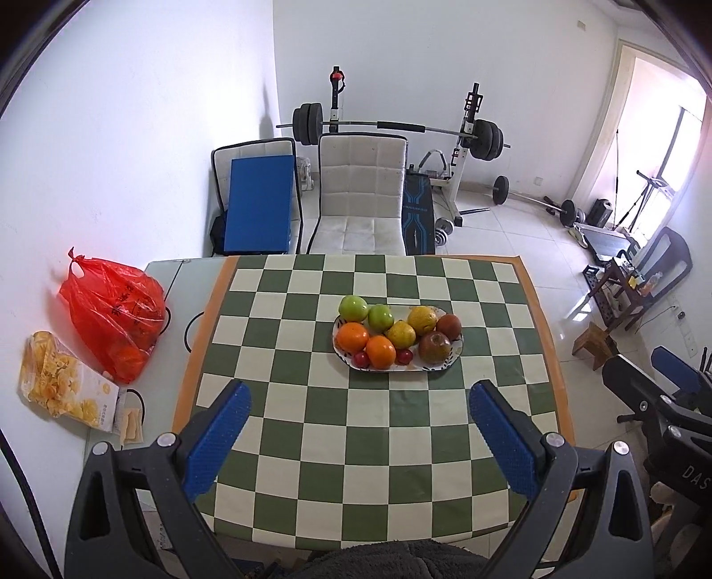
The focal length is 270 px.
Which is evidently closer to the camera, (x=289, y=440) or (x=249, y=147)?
(x=289, y=440)

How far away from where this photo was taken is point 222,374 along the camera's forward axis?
502mm

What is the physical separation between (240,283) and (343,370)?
34.6cm

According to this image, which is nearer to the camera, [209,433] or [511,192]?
[209,433]

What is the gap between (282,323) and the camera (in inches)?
22.89

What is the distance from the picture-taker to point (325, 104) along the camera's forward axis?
169.9 centimetres

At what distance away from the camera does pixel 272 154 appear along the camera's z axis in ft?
3.30

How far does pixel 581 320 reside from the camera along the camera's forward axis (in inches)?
57.66

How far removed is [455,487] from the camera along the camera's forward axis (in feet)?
1.27

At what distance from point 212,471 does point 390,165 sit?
1226 mm

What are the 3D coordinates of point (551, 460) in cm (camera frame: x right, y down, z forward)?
(5.7, 4.7, 5.6)

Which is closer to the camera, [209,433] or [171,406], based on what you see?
[209,433]

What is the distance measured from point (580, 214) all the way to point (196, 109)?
10.724 ft

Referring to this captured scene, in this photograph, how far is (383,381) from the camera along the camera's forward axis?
0.51m

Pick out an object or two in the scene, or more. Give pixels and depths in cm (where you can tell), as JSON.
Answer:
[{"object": "knotted red plastic bag", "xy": [113, 311]}, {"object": "green-and-cream checkered tablecloth", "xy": [356, 445], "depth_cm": 43.7}, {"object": "pale padded chair", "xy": [360, 196], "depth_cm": 120.3}, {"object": "larger yellow pear", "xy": [423, 319], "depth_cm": 52.6}, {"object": "white rack", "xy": [458, 165], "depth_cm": 184.4}]

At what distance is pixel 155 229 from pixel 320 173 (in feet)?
2.41

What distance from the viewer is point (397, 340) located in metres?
0.51

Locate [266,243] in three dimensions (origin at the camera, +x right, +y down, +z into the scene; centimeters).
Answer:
(-38.0, -24.1, 106.4)
